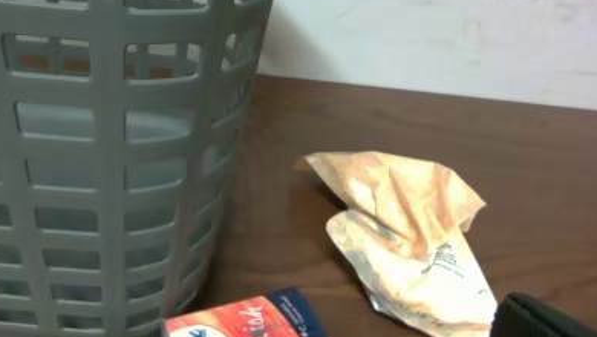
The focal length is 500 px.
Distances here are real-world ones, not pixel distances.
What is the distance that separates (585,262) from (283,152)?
0.842 ft

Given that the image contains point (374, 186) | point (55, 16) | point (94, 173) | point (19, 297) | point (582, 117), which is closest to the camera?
point (55, 16)

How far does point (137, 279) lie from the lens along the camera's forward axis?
0.200 meters

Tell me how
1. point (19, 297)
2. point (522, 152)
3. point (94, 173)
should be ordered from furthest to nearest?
point (522, 152)
point (19, 297)
point (94, 173)

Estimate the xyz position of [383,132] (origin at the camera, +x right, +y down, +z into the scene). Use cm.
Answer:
(8.7, -3.8, 54.0)

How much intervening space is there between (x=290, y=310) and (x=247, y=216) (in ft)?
0.473

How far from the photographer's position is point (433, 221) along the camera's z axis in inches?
13.08

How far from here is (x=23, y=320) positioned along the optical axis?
0.218m

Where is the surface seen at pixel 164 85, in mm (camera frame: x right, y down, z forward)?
(-40, -25, 145)

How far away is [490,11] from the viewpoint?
0.602 meters

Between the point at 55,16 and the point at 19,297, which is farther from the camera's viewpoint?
the point at 19,297

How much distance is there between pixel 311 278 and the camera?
0.345 meters

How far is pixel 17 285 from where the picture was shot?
20.1cm

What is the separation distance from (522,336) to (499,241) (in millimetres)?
353

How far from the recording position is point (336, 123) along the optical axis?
543 millimetres

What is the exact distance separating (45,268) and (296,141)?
0.332 m

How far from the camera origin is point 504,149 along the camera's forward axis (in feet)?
1.812

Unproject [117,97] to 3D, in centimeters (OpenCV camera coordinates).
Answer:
(-5.4, -2.1, 14.2)

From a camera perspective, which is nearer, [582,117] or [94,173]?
[94,173]

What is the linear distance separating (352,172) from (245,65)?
222 millimetres

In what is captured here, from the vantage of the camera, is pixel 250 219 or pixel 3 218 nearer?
pixel 3 218

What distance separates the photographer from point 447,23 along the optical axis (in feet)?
1.988

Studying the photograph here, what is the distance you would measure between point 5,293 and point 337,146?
35.1cm
